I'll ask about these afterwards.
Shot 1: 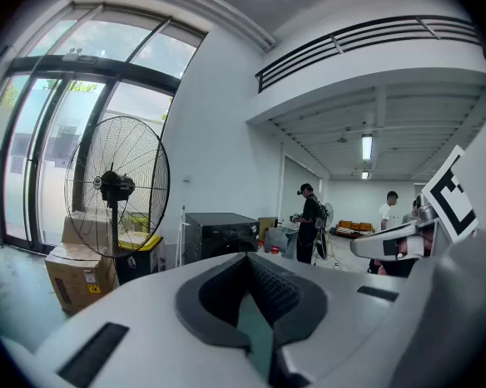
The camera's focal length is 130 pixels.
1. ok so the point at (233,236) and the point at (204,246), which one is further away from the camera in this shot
The point at (233,236).
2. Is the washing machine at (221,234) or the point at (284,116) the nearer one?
The washing machine at (221,234).
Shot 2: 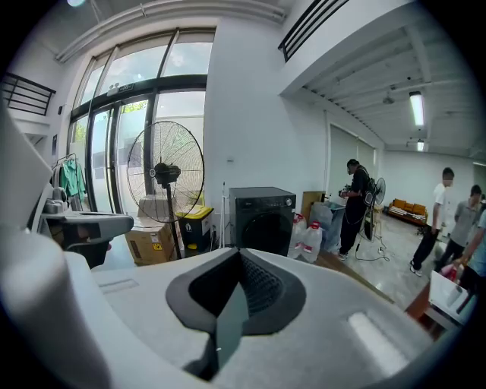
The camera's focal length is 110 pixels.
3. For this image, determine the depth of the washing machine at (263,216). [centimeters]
97 cm.
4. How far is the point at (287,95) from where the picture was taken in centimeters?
149 cm.
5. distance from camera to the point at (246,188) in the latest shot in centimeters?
135 cm.
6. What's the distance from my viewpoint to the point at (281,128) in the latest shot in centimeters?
161 cm.
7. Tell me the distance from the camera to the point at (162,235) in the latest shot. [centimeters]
103 cm.
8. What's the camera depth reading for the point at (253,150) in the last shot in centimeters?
159 cm.
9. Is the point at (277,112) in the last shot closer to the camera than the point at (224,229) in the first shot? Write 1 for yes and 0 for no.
0
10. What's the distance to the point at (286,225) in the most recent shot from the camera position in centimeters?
105 cm.
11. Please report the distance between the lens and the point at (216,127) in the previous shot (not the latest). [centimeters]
161 cm.
